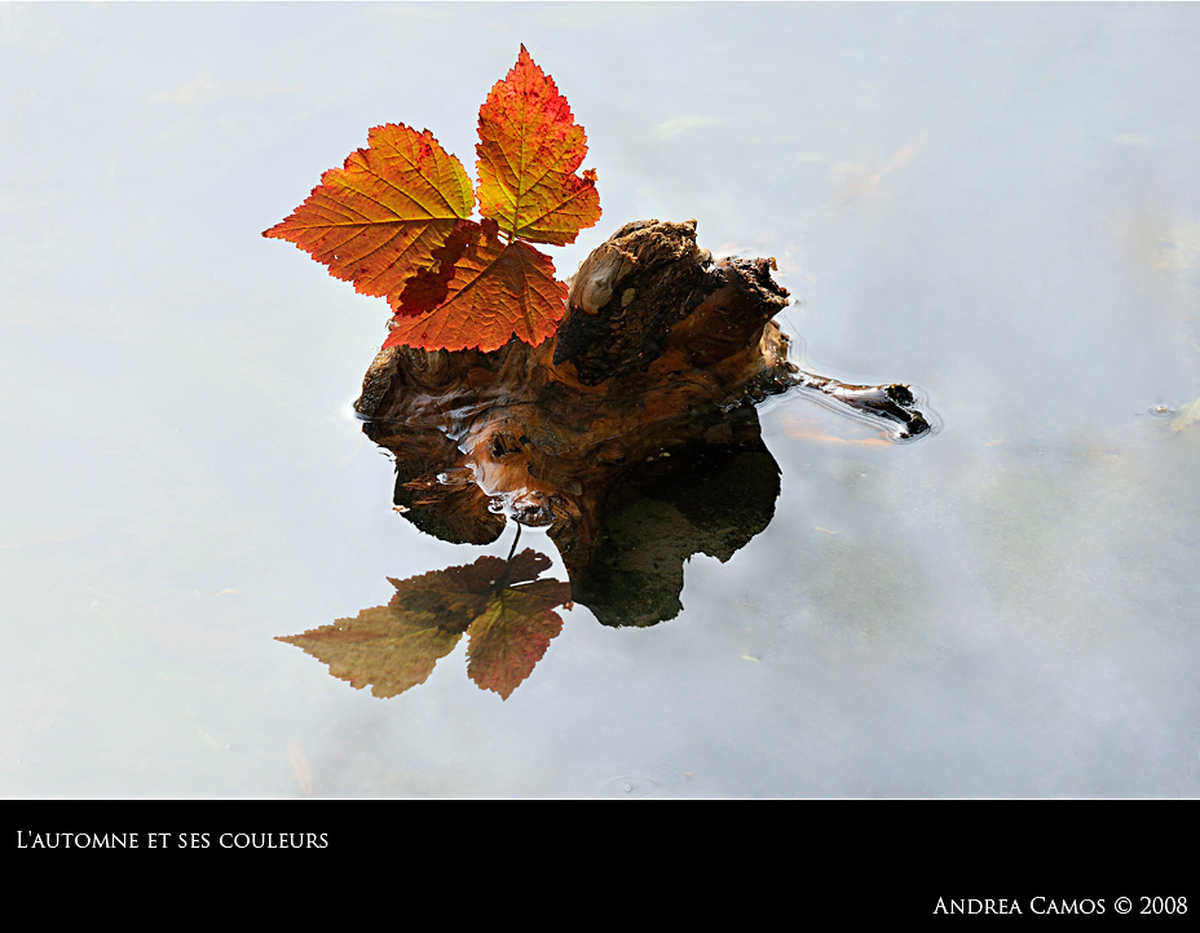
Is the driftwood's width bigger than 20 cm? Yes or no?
no
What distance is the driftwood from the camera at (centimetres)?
about 63.6 cm
